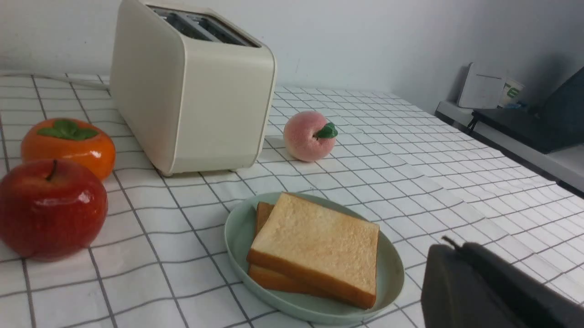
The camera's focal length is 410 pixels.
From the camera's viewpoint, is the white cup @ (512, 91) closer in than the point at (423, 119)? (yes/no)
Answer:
no
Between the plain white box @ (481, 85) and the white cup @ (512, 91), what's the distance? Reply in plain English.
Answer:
It's about 19.1 centimetres.
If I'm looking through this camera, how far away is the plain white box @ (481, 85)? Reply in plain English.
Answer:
I'd estimate 133.9 centimetres.
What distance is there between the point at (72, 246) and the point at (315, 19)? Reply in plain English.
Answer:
Around 73.6 centimetres.
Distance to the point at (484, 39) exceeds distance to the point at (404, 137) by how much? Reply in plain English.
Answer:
The point at (484, 39) sits 40.1 centimetres further back.
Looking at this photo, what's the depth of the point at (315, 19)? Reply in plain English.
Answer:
Depth: 89.7 centimetres.
